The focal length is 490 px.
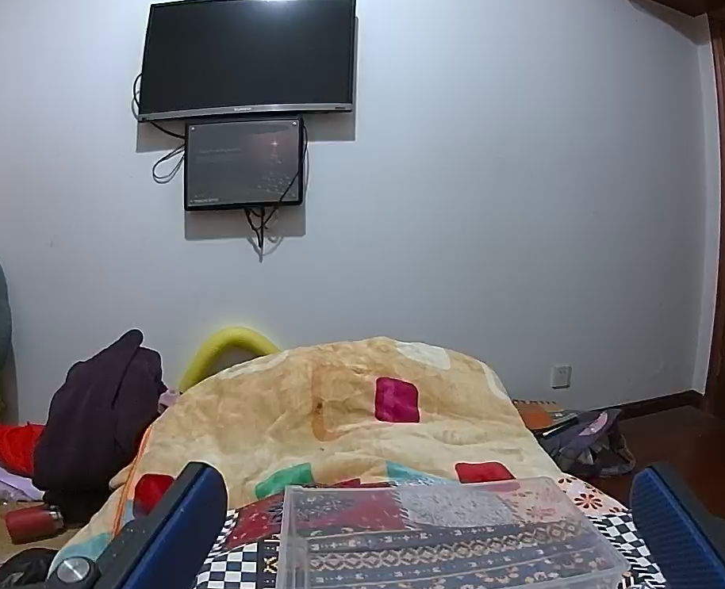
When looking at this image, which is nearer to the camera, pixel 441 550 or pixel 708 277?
pixel 441 550

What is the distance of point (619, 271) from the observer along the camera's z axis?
6.136ft

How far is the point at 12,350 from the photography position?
1.507m

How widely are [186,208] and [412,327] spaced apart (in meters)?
0.894

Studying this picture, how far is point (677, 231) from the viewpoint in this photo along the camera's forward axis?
6.227ft

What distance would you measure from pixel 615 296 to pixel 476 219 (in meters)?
0.737

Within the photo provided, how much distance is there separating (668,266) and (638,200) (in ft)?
1.172

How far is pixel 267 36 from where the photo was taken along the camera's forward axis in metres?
1.452

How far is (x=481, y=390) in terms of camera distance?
0.951 meters

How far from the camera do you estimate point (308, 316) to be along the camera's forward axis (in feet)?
5.552

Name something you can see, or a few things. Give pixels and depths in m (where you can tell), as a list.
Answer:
- beige blanket (350, 411): 0.849 m
- clear plastic bin (438, 546)

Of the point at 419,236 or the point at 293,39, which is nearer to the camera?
the point at 293,39

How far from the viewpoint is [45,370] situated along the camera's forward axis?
5.072 ft

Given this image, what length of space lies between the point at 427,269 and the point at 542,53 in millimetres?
995

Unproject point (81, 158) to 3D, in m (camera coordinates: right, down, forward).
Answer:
(-1.006, -0.486, 1.476)

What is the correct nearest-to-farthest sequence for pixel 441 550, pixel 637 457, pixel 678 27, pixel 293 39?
pixel 441 550 → pixel 293 39 → pixel 637 457 → pixel 678 27

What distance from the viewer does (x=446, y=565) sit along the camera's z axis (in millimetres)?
399

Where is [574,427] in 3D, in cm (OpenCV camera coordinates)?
(70.2, 44.3, 147.5)
